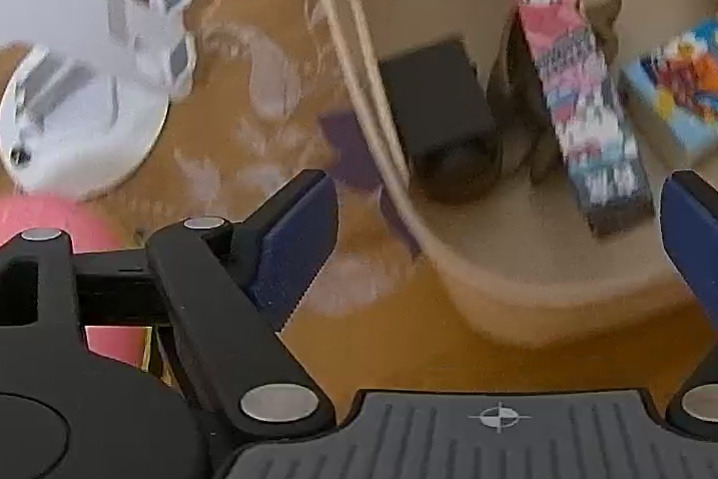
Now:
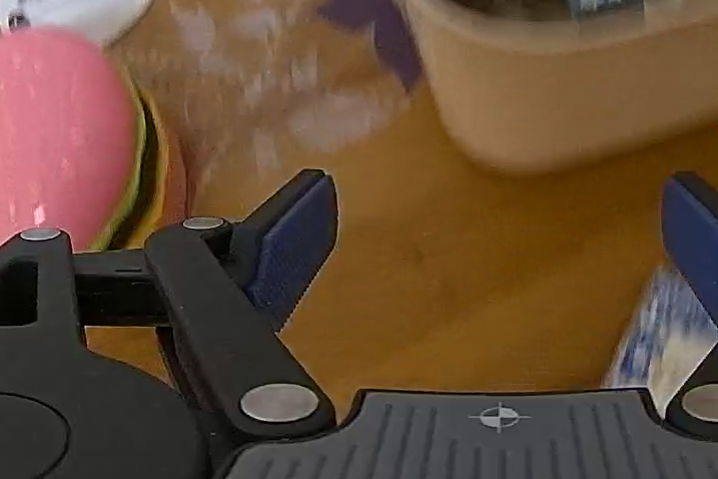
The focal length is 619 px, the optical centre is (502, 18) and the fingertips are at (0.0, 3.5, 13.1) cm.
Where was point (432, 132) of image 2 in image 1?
[437, 300]
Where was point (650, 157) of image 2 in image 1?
[654, 329]
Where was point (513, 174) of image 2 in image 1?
[516, 344]
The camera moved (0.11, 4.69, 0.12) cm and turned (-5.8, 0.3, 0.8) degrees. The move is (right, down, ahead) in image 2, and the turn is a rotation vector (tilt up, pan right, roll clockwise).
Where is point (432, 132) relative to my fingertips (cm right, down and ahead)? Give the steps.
Match in image 1: (437, 300)
Lens distortion: too large to triangulate
Depth by eye ≈ 24.3 cm
Right of the camera = (x − centre x) × depth / focal length = (432 − 502) × 24.3 / 619 = -2.7 cm
Down from the camera = (y − centre y) × depth / focal length = (132 − 18) × 24.3 / 619 = 4.5 cm
Offset = (right, down, depth) − fingertips = (-2.7, 4.5, 24.3) − (0.0, 3.5, 13.1) = (-2.7, 1.0, 11.2) cm
Is that point where the fingertips would close? no
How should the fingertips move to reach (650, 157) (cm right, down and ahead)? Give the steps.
Match in image 1: (654, 329)
Lens distortion: too large to triangulate
Depth by eye ≈ 23.6 cm
Right of the camera ≈ 5.9 cm
Down from the camera ≈ 5.5 cm
Offset = (right, down, depth) − fingertips = (5.9, 5.5, 23.6) − (0.0, 3.5, 13.1) = (5.9, 2.0, 10.5) cm
Is that point where the fingertips would close? no
